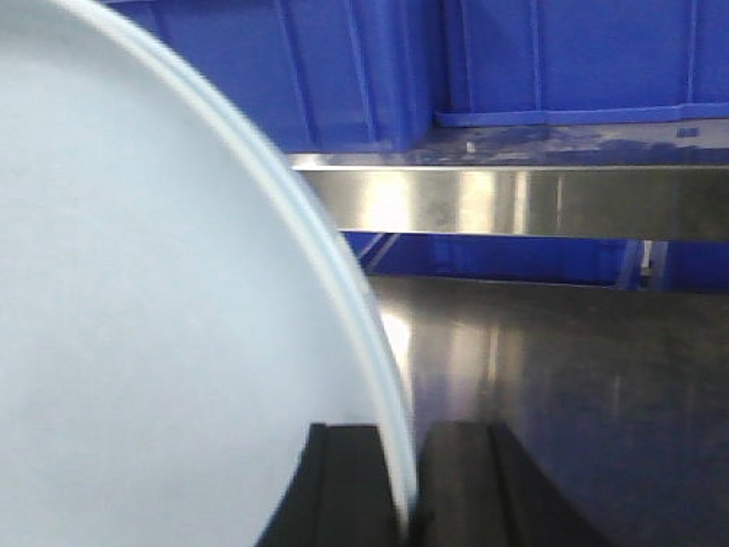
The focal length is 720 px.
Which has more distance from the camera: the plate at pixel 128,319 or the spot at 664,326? spot at 664,326
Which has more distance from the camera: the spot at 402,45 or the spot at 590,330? spot at 402,45
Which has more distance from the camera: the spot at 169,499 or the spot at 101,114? spot at 169,499
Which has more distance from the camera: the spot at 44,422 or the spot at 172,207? spot at 44,422
